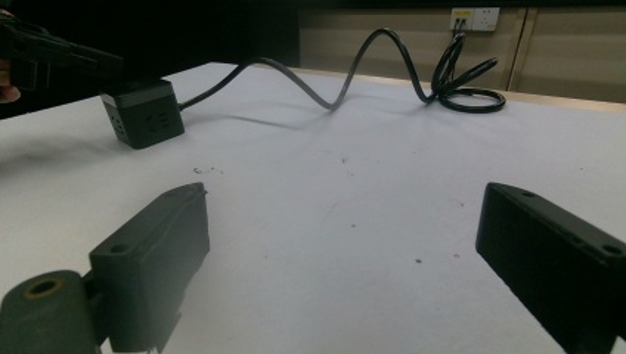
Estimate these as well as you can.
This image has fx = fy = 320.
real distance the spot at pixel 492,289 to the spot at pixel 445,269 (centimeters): 2.4
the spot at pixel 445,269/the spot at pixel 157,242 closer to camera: spot at pixel 157,242
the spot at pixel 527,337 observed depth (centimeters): 13.7
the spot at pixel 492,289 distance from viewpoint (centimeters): 15.9
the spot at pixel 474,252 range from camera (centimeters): 18.0
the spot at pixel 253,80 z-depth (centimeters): 53.6
